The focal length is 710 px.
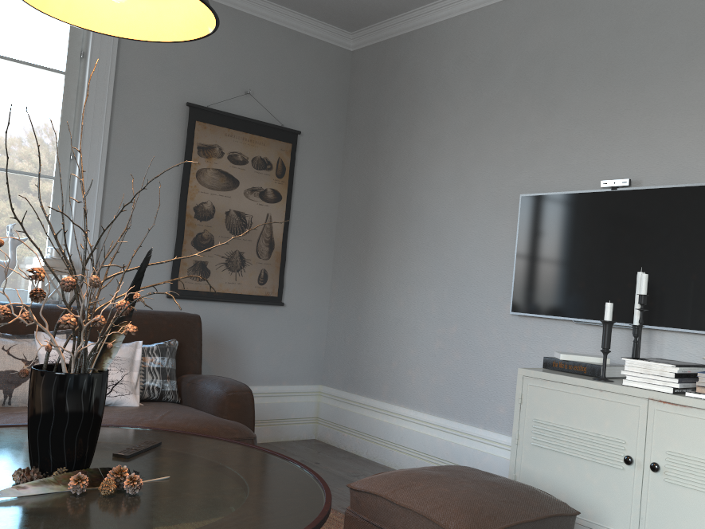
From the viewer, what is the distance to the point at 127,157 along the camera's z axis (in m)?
3.94

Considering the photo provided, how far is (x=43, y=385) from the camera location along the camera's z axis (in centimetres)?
166

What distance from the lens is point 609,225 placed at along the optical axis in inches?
124

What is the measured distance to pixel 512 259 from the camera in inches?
142

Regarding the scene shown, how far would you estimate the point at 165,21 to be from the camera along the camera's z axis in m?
1.99

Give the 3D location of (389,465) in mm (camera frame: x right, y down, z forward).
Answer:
(215, 1182, 4134)

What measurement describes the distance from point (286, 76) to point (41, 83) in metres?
1.49

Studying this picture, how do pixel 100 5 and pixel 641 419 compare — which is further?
pixel 641 419

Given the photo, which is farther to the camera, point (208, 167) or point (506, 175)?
point (208, 167)

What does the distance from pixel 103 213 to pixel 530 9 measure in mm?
2517

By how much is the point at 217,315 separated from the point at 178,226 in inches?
23.4

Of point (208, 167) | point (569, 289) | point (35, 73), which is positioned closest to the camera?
point (569, 289)

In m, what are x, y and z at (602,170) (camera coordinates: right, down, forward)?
(1.16, -0.43, 3.25)

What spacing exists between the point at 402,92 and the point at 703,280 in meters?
2.26

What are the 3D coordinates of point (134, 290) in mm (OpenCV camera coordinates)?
(-556, 66, 1808)

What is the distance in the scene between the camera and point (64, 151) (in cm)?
377

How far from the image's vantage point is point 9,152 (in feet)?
11.8

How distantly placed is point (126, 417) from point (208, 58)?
233cm

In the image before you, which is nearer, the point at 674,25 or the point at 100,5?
the point at 100,5

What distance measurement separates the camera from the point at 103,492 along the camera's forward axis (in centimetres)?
163

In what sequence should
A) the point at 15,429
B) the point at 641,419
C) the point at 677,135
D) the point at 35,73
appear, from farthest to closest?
1. the point at 35,73
2. the point at 677,135
3. the point at 641,419
4. the point at 15,429

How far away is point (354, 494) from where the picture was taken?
225 cm

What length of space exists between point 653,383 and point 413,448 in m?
1.78
